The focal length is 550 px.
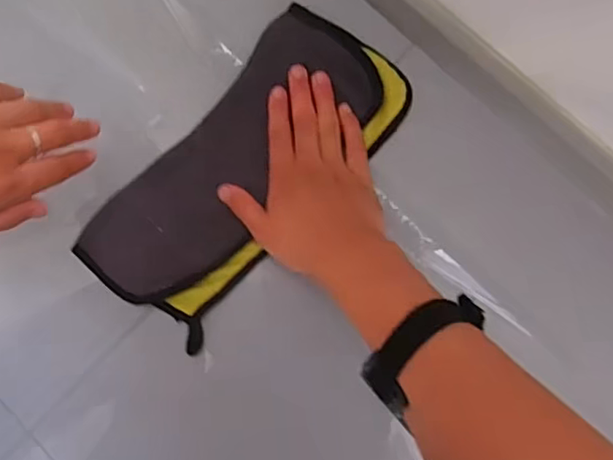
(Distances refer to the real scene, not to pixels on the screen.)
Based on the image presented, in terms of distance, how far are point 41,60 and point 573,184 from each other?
50.82 inches

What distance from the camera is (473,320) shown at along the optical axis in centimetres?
37.6

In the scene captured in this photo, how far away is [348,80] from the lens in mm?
500

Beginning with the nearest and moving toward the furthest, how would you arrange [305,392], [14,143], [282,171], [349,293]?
1. [14,143]
2. [349,293]
3. [282,171]
4. [305,392]

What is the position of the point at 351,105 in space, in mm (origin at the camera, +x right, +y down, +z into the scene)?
(37, -113, 505)

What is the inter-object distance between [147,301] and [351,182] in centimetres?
21.6

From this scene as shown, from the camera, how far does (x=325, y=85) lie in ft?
1.64

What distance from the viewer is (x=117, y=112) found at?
1690 mm

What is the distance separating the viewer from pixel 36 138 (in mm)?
333

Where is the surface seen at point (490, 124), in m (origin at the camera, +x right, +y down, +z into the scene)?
(0.158, -0.096, 0.524)

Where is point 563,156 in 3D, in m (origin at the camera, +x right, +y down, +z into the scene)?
(0.205, -0.064, 0.501)

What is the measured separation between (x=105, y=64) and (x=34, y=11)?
25.1cm

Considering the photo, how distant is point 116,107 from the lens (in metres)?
1.64

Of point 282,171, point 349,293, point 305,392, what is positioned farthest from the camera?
point 305,392

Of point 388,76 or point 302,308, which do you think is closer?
point 388,76

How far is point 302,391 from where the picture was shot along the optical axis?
23.16 inches

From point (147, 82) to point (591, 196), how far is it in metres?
1.44

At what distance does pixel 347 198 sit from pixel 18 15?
3.985 feet

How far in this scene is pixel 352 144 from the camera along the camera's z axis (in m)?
0.50

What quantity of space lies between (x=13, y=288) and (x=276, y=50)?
34.6cm

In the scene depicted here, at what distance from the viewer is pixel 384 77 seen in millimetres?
501

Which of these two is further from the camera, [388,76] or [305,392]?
[305,392]

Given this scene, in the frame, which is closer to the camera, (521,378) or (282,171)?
(521,378)
